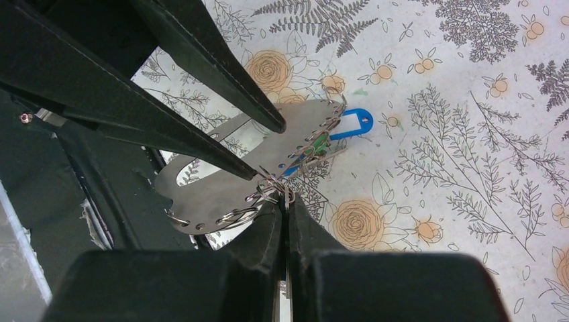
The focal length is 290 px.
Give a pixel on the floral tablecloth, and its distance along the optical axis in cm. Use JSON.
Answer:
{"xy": [470, 201], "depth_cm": 22.5}

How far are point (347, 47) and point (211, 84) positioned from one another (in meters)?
0.161

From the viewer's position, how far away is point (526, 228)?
8.66 inches

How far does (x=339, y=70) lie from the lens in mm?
245

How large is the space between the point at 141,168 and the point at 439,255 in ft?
0.827

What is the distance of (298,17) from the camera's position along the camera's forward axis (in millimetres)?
254

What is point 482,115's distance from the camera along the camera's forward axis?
0.233 metres

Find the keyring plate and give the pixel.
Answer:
(208, 198)

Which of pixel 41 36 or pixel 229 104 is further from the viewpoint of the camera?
pixel 229 104

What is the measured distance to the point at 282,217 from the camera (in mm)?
111

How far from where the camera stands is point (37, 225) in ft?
0.784

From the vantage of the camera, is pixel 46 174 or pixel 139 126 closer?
pixel 139 126

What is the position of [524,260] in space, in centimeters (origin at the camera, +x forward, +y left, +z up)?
(21.7, -17.9, -7.3)

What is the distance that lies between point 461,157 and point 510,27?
0.121 m

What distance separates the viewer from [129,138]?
137 millimetres

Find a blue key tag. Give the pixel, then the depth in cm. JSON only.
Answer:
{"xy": [353, 123], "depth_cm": 23.2}

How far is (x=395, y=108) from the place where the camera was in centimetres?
23.8

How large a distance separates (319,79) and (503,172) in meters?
0.165

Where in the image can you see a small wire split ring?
(268,190)

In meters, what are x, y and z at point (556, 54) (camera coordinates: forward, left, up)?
(0.236, -0.221, 0.091)

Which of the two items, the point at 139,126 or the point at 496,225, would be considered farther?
the point at 496,225
